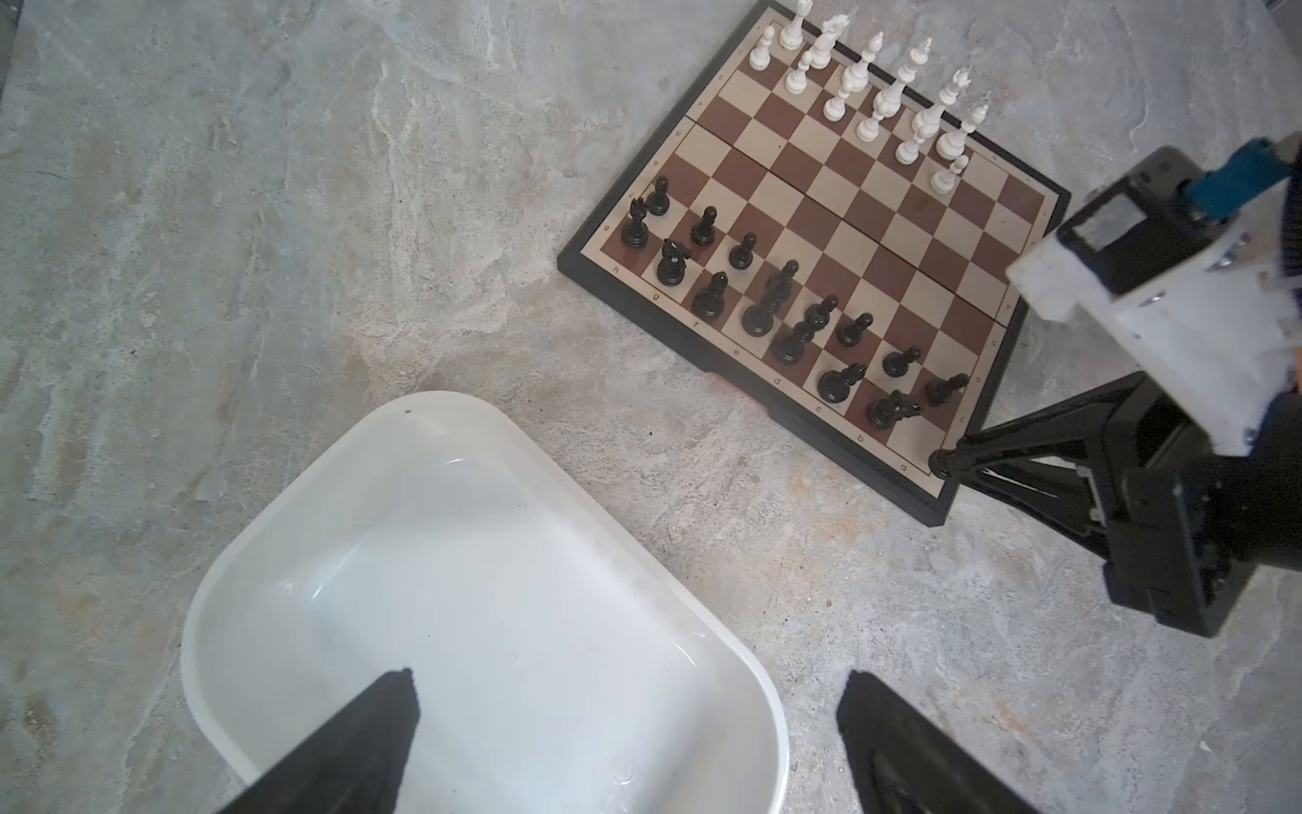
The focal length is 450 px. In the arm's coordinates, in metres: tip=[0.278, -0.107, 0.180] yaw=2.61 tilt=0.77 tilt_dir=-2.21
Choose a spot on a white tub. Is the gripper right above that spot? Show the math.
White tub: pixel (233, 564)
Spot straight below the gripper: (592, 624)
Error right in the picture ~ -0.155 m
Error up in the picture ~ 0.029 m
Picture right, in the arm's axes = (cos(yaw), sin(yaw)) = (cos(2.61), sin(2.61)) = (-0.862, 0.507)
Picture up, in the arm's axes = (-sin(yaw), cos(yaw)) = (-0.507, -0.862)
Move = error right * picture right + error up * picture up = -0.155 * (-0.862, 0.507) + 0.029 * (-0.507, -0.862) = (0.119, -0.104) m
Target = tip + move = (0.278, -0.107) + (0.119, -0.104) = (0.397, -0.211) m
Distance to move = sqrt(0.119**2 + (-0.104)**2) = 0.158 m
Lined up (within 0.02 m)? 0.158 >= 0.02, so no
